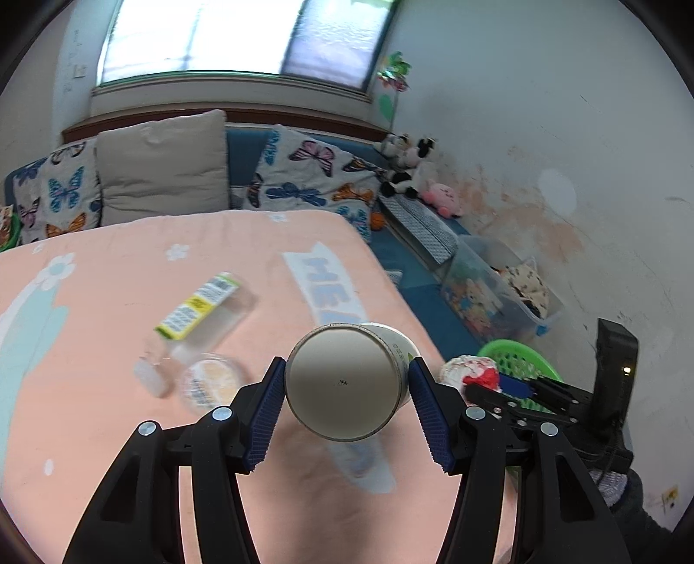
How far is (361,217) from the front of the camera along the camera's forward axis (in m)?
1.169

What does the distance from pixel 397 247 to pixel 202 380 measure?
1096mm

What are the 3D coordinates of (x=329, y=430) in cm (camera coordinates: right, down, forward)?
(-0.7, 5.7, 10.2)

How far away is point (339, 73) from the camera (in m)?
1.475

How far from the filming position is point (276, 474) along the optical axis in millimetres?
198

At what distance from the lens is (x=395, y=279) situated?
983 millimetres

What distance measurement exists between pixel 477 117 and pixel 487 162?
252 millimetres

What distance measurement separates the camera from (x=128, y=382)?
205 millimetres

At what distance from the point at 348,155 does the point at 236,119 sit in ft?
2.105

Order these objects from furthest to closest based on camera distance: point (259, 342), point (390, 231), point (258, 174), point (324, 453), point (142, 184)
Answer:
point (390, 231) > point (258, 174) > point (142, 184) > point (259, 342) > point (324, 453)

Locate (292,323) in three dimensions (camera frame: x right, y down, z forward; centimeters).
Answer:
(-6.8, 3.7, 33.8)

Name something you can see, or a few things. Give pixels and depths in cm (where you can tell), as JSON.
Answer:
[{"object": "bed", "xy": [109, 303]}, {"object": "small round lidded tub", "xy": [211, 382], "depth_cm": 21.9}, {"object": "white paper cup", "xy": [345, 382], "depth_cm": 10.4}, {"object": "clear storage box", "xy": [499, 295]}, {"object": "clear plastic bottle", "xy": [204, 313]}]

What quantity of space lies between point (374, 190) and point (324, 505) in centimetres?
129.2

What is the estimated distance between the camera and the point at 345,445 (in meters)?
0.239

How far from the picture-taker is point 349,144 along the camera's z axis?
1.206 m

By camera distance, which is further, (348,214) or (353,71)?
(353,71)

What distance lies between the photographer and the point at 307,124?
4.193 ft

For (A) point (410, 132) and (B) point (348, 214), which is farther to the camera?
(A) point (410, 132)
